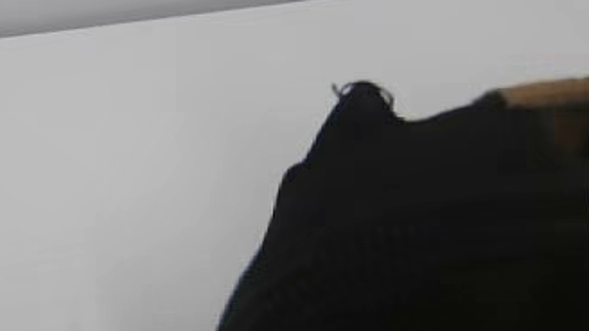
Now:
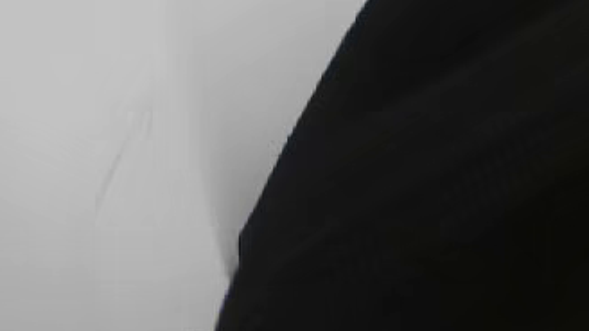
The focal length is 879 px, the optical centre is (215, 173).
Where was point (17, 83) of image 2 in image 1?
out of view
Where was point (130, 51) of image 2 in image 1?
[41, 275]
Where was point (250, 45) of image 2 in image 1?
[156, 264]
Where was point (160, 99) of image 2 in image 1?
[70, 321]
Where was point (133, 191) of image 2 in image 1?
out of view
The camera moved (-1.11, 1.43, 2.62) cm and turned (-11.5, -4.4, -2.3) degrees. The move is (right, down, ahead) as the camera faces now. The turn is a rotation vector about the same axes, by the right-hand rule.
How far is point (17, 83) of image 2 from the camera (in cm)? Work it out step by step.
Same point in image 1: out of view, so can't triangulate
Estimated depth ≈ 34.6 cm
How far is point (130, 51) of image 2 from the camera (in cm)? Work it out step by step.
Same point in image 1: (41, 275)
Lens distortion: small
Corrected for the turn = (41, 275) rotated by (11.5, 4.4, 2.3) degrees = (110, 92)
Disparity in y = 92 - 51 = 41 px
Pixels from centre = 92 - 173 = -81 px
Depth = (focal length · move down - pixels from centre · move ahead) / disparity = (879 · 1.43 - (-81) · 2.62) / 41 = (1256.97 - (-212.22)) / 41 = 1469.19 / 41 = 35.8 cm
